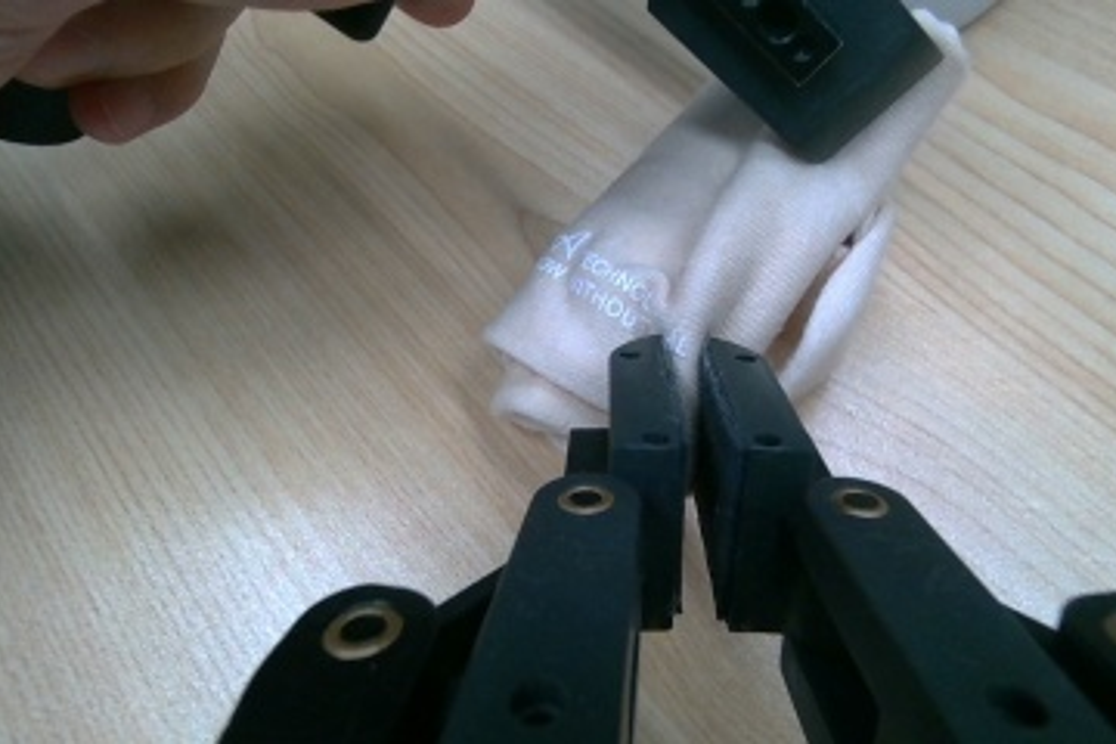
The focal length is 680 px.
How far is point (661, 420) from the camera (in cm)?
7.7
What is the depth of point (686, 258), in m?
0.095
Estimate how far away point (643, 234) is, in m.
0.097
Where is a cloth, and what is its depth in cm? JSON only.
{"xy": [730, 240], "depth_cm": 9.2}
